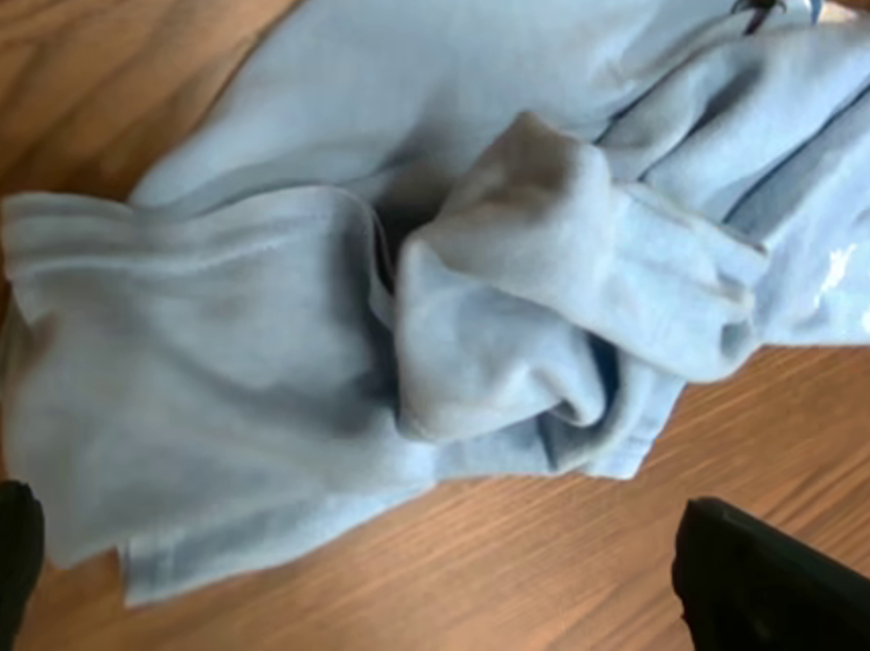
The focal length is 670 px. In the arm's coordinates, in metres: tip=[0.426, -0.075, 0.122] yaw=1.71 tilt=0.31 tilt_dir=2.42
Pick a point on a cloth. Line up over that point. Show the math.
Cloth: at (554, 178)
Spot straight below the gripper: (274, 310)
Error right in the picture ≈ 0.059 m
Error up in the picture ≈ 0.042 m
Picture right, in the arm's axes = (cos(yaw), sin(yaw)) = (cos(1.71), sin(1.71)) = (-0.139, 0.990)
Picture up, in the arm's axes = (-sin(yaw), cos(yaw)) = (-0.990, -0.139)
Move = error right · picture right + error up · picture up = 0.059 · (-0.139, 0.990) + 0.042 · (-0.990, -0.139) = (-0.050, 0.053) m
Target = tip + move = (0.426, -0.075) + (-0.050, 0.053) = (0.376, -0.022) m
Distance to move = √((-0.050)² + 0.053²) = 0.073 m
Lined up before moving (within 0.02 m)? 0.073 ≥ 0.02, so no
